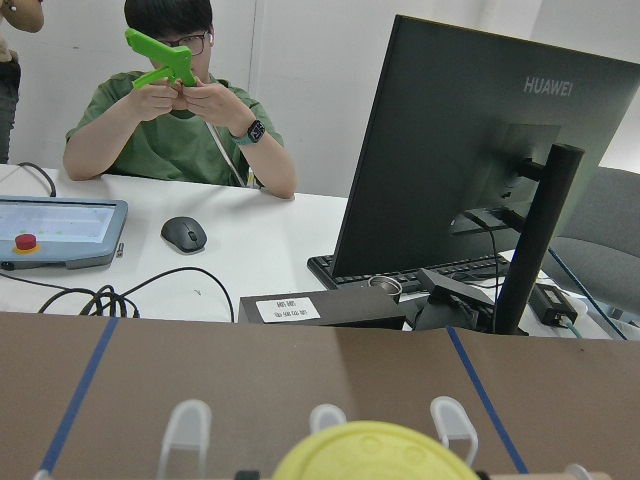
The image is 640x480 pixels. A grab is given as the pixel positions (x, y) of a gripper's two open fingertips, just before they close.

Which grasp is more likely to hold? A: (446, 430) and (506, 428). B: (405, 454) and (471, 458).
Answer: B

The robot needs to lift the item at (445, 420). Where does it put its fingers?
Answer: [[403, 456], [471, 456]]

